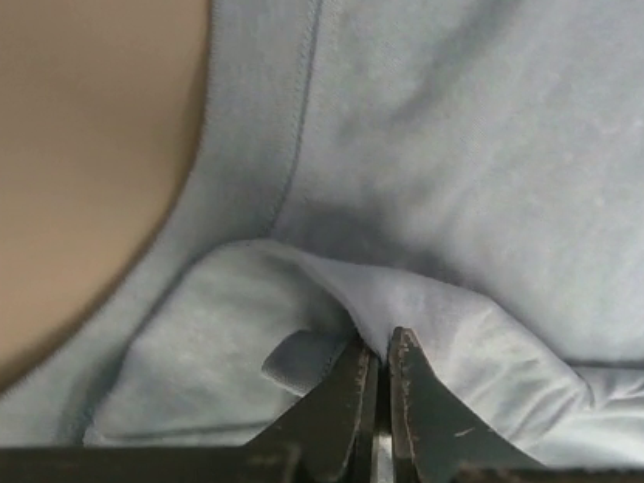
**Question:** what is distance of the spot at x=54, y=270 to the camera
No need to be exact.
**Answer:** 16cm

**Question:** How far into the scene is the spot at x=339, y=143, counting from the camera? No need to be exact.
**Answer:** 17cm

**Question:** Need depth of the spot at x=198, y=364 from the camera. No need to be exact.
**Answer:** 18cm

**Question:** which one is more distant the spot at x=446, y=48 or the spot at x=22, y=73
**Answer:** The spot at x=446, y=48

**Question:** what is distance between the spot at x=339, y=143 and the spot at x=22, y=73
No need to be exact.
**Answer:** 8cm

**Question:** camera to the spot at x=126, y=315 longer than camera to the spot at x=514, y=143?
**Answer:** No

